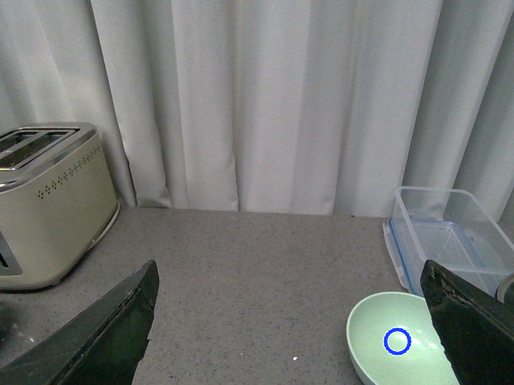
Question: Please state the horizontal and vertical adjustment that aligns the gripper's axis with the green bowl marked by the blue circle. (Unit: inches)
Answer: right by 6.5 inches and down by 11.0 inches

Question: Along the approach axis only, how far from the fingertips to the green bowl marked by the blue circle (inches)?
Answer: 6.8 inches

